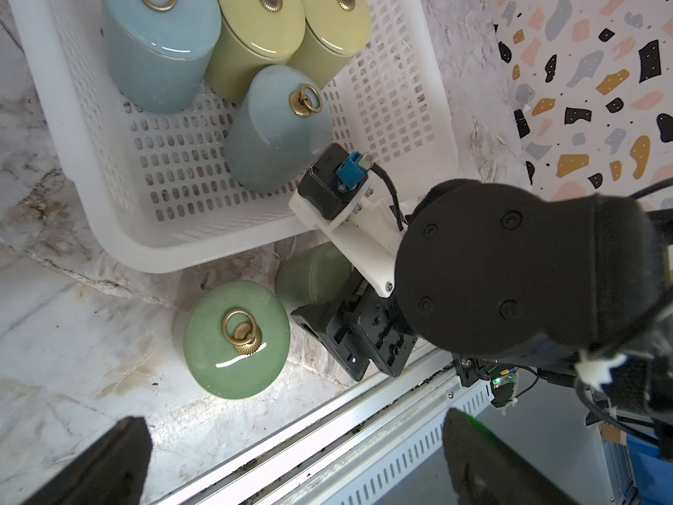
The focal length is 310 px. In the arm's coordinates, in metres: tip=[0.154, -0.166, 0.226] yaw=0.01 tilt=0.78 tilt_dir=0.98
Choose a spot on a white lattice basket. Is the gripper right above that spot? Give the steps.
White lattice basket: at (172, 215)
Where the gripper would land: (204, 363)
Gap right in the picture ≈ -0.014 m
Gap up in the picture ≈ 0.112 m
Picture right, in the arm's axes = (cos(yaw), sin(yaw)) = (cos(0.01), sin(0.01)) = (1.000, 0.010)
Picture up, in the arm's axes = (-sin(yaw), cos(yaw)) = (-0.010, 1.000)
Move = gap right × picture right + gap up × picture up = -0.014 × (1.000, 0.010) + 0.112 × (-0.010, 1.000) = (-0.015, 0.112) m
Target = tip + move = (0.154, -0.166) + (-0.015, 0.112) = (0.139, -0.054) m
Distance to move = √((-0.015)² + 0.112²) = 0.113 m
Lined up (within 0.02 m)? 0.113 ≥ 0.02, so no
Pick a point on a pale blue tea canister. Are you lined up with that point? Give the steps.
Pale blue tea canister: at (279, 136)
Where the gripper would land: (204, 363)
Gap right in the picture ≈ 0.051 m
Gap up in the picture ≈ 0.159 m
Picture right, in the arm's axes = (cos(yaw), sin(yaw)) = (cos(0.01), sin(0.01)) = (1.000, 0.010)
Picture up, in the arm's axes = (-sin(yaw), cos(yaw)) = (-0.010, 1.000)
Move = gap right × picture right + gap up × picture up = 0.051 × (1.000, 0.010) + 0.159 × (-0.010, 1.000) = (0.049, 0.160) m
Target = tip + move = (0.154, -0.166) + (0.049, 0.160) = (0.203, -0.006) m
Distance to move = √(0.049² + 0.160²) = 0.167 m
Lined up (within 0.02 m)? 0.167 ≥ 0.02, so no
